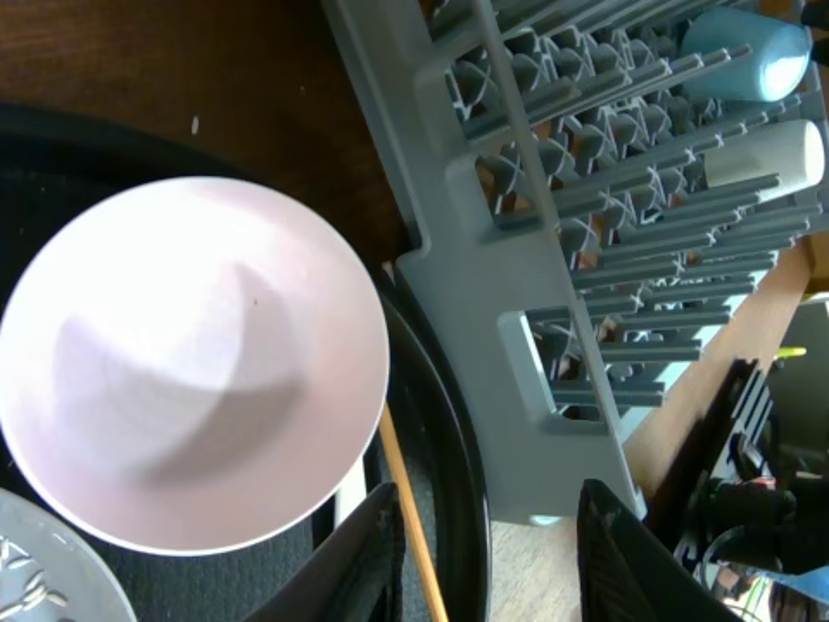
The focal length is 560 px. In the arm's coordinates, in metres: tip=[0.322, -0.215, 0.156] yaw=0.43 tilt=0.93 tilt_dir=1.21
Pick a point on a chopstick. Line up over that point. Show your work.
Chopstick: pixel (427, 571)
Going straight down, the gripper lands at: (196, 442)
Offset right in the image ≈ 0.104 m
Offset up in the image ≈ -0.064 m
Image right, in the arm's axes = (cos(yaw), sin(yaw)) = (cos(0.43), sin(0.43)) = (0.909, 0.417)
Image up, in the arm's axes = (-sin(yaw), cos(yaw)) = (-0.417, 0.909)
Move = offset right × image right + offset up × image up = 0.104 × (0.909, 0.417) + (-0.064) × (-0.417, 0.909) = (0.121, -0.015) m
Goal = tip + move = (0.322, -0.215) + (0.121, -0.015) = (0.443, -0.230) m
Distance to move = √(0.121² + (-0.015)²) = 0.122 m
Lined up to begin with (within 0.02 m)? 0.122 ≥ 0.02, so no
